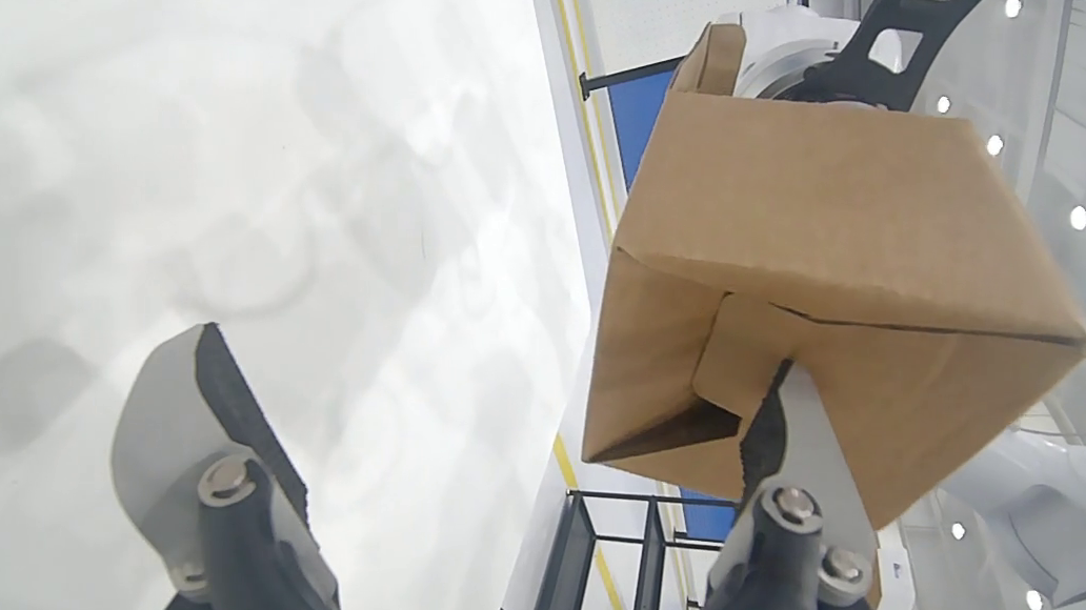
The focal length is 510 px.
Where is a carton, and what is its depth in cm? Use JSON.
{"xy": [821, 270], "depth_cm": 8.7}
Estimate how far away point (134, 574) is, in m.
0.158
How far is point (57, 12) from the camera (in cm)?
13.9
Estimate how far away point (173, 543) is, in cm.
7.4
